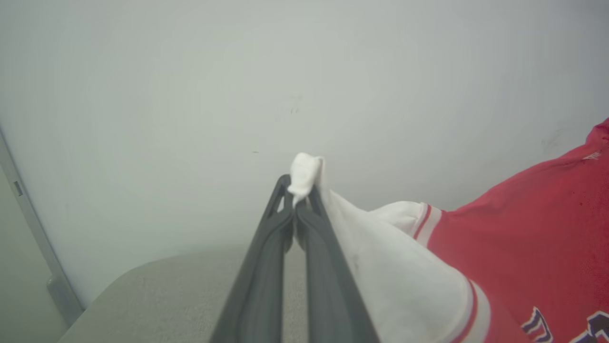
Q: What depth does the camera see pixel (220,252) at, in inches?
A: It's 18.5 inches away.
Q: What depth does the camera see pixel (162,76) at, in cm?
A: About 52.2 centimeters from the camera.
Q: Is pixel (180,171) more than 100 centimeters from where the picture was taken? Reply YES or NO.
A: NO
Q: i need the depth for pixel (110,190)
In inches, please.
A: It's 23.1 inches away.
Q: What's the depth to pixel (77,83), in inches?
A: About 20.1 inches.
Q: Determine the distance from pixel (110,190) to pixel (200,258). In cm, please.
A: About 34.3 centimeters, straight-line.
